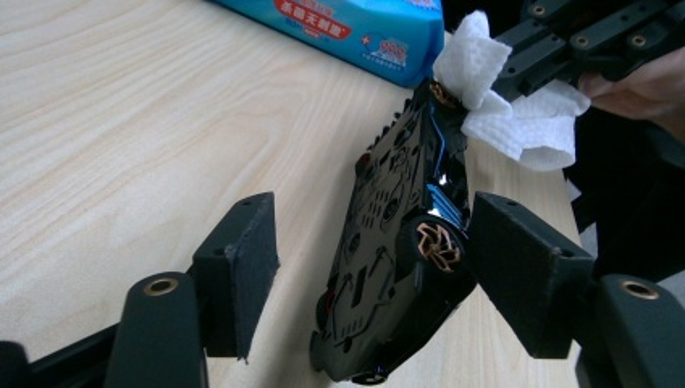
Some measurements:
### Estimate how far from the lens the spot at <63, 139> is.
It's about 6.0 inches away.

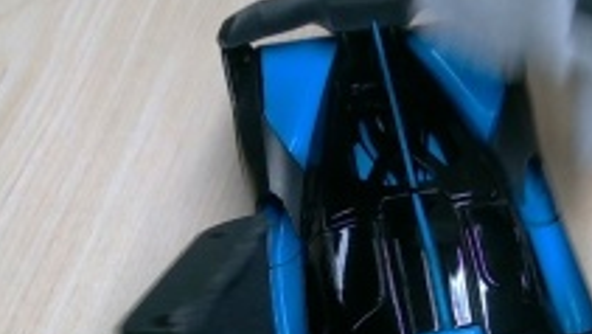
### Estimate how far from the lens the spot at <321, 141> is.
It's about 4.5 inches away.

